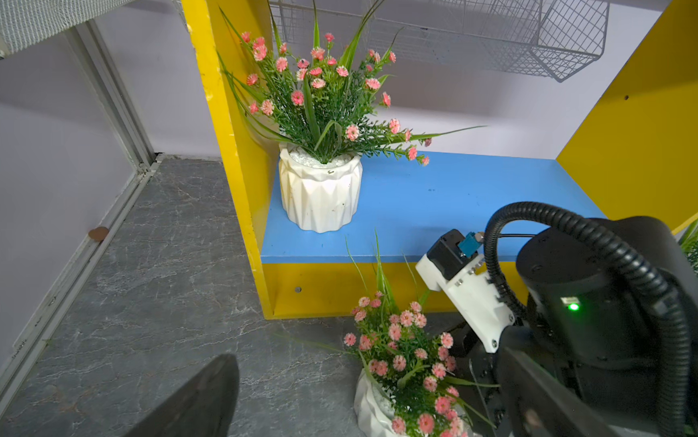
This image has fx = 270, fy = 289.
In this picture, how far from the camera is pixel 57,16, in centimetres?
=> 25.0 centimetres
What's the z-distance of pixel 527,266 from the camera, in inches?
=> 5.8 inches
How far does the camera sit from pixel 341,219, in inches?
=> 12.3 inches
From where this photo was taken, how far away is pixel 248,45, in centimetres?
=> 20.0 centimetres
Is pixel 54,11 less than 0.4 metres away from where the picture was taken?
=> yep
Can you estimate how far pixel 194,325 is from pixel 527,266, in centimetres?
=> 39.9 centimetres
